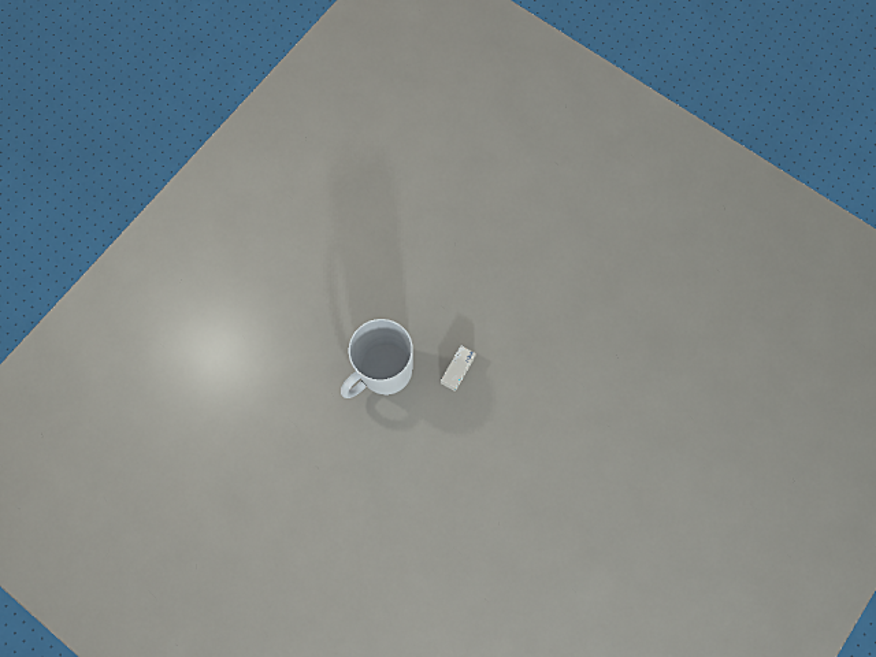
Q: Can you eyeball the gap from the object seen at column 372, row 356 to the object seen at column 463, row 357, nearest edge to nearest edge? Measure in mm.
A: 37
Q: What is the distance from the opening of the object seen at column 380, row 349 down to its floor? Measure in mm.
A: 89
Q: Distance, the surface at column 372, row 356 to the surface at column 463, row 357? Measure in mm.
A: 113
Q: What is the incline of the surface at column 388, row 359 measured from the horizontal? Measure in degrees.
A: 0
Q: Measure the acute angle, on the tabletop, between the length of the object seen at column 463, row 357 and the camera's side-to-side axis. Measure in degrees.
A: 60
